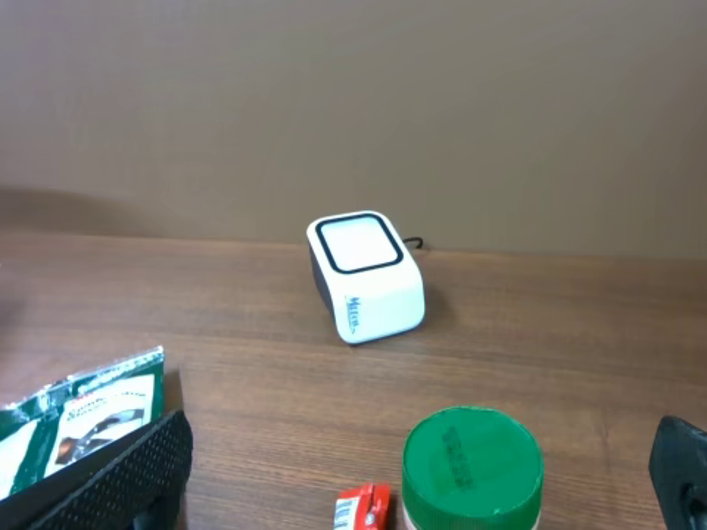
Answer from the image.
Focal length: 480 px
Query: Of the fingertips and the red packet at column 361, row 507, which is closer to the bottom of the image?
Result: The red packet at column 361, row 507 is closer to the bottom edge than the fingertips.
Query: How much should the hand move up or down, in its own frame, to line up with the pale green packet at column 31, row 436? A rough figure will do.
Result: In the gripper's frame, the vertical correction needed to align with the pale green packet at column 31, row 436 is 7 in down.
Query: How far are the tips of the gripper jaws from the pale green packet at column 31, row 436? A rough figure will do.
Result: The gap between the jaw tips and the pale green packet at column 31, row 436 is about 14 in.
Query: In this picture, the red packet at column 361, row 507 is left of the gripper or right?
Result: Aligning the TCP with the red packet at column 361, row 507 requires a shift to the left.
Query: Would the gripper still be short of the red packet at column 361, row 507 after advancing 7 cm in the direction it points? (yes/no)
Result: yes
